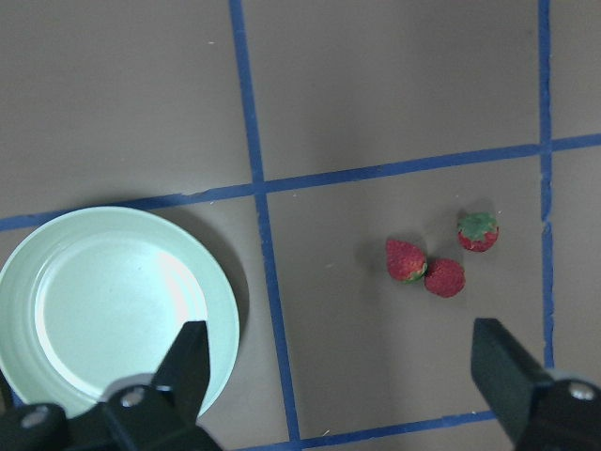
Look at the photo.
How far sideways must you move the gripper to be aligned with the strawberry @ 406,258?
1) left 60mm
2) right 60mm
2

Should the hand be moved left or right to match up with the pale mint plate @ 100,287?
1) left
2) right
1

remaining gripper advance to the strawberry @ 406,258?
1) 91mm
2) 180mm
3) 46mm
2

Tell me the distance from the camera to the pale mint plate @ 100,287.
1) 609mm
2) 324mm
2

